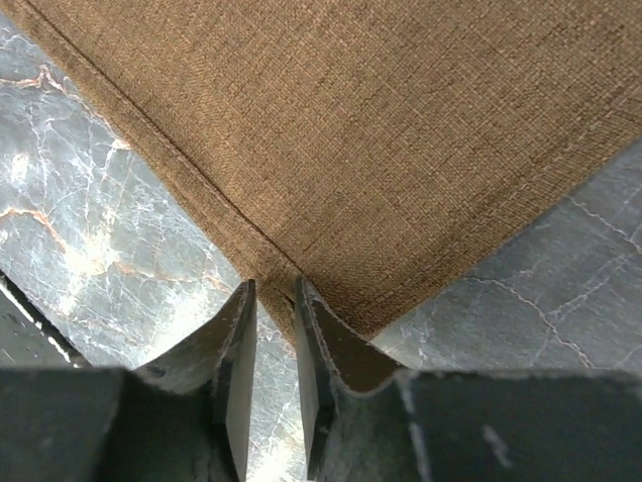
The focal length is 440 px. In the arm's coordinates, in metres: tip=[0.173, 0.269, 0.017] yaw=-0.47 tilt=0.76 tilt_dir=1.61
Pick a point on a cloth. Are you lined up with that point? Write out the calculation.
Cloth: pixel (363, 130)
Where the gripper would land, going straight down: (284, 283)
Gap right in the image ≈ 0.027 m
Gap up in the image ≈ 0.053 m
Image right, in the arm's axes = (cos(yaw), sin(yaw)) = (cos(-0.47), sin(-0.47)) = (0.892, -0.453)
Image up, in the arm's axes = (-sin(yaw), cos(yaw)) = (0.453, 0.892)
Move = gap right × image right + gap up × image up = 0.027 × (0.892, -0.453) + 0.053 × (0.453, 0.892) = (0.048, 0.035) m
Target = tip + move = (0.173, 0.269) + (0.048, 0.035) = (0.221, 0.304) m
Length of the move = √(0.048² + 0.035²) = 0.059 m
Lined up (within 0.02 m)? 0.059 ≥ 0.02, so no
